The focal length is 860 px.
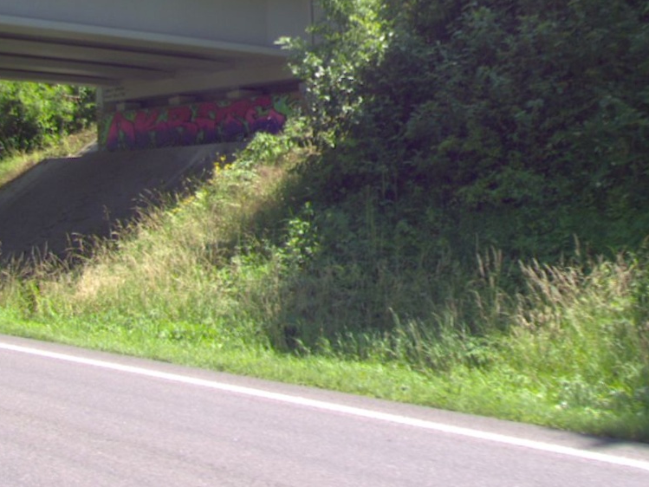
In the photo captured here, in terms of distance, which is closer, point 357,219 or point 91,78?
point 357,219

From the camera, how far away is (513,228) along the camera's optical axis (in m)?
11.2

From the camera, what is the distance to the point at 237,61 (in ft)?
67.7

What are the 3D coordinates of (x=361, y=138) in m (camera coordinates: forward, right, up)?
(13.43, 0.58, 1.59)

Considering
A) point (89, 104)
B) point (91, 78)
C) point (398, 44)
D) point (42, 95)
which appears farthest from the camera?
point (89, 104)

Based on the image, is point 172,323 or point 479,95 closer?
point 172,323

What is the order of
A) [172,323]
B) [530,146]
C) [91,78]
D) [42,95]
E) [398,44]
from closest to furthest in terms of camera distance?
[172,323] < [530,146] < [398,44] < [91,78] < [42,95]

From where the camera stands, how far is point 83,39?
16477 mm

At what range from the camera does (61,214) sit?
20.0 meters

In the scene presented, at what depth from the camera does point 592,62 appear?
12.1m

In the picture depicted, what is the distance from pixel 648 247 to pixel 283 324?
426 centimetres

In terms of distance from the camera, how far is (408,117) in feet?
44.0

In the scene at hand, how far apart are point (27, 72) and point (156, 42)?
503 cm

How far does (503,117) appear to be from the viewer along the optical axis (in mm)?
11966

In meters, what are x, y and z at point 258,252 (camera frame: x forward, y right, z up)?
(13.19, -1.01, -0.14)

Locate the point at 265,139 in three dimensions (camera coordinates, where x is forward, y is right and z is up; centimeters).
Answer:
(1665, -115, 196)

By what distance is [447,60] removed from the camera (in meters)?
14.1

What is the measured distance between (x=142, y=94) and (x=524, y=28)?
1289 cm

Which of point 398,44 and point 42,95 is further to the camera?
point 42,95

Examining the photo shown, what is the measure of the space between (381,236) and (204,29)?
7.95 metres

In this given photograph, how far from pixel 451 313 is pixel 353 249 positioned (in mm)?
2293

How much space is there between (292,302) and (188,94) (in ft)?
42.2

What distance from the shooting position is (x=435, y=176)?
41.4 feet
